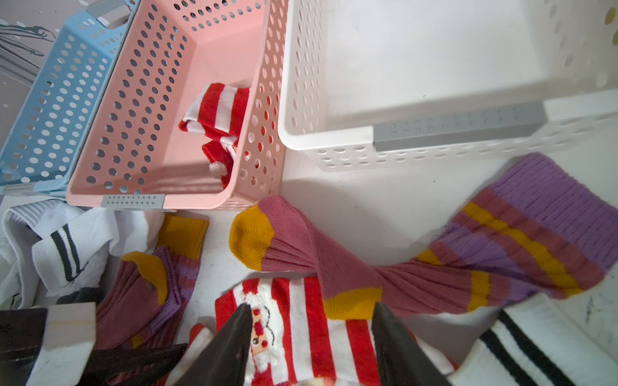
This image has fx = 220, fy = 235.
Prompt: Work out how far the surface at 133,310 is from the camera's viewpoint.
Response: 9.0in

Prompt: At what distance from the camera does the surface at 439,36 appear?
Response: 8.7in

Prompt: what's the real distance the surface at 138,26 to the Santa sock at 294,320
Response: 15.0in

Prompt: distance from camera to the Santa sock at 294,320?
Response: 6.9in

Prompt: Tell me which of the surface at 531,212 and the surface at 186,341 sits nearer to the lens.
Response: the surface at 531,212

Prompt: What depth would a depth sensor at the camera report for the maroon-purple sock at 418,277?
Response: 6.1in

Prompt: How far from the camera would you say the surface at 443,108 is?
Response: 7.9in

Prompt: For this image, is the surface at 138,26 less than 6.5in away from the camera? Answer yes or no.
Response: no

